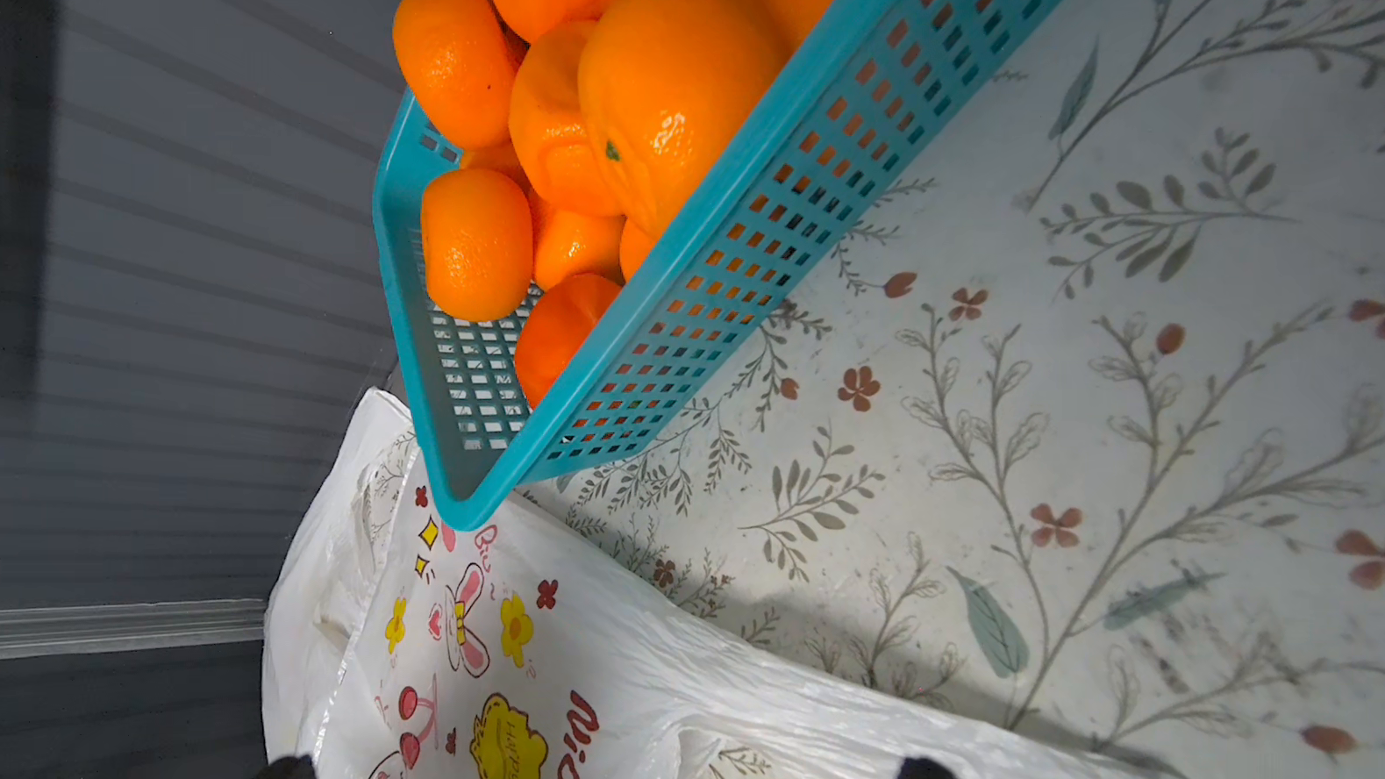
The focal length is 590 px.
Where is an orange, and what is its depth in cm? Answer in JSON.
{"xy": [457, 54], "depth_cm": 28.0}
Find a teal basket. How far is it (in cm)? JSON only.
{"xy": [937, 10], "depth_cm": 16.4}
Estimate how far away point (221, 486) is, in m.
0.72
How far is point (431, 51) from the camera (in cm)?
28.1
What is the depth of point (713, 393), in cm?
28.6
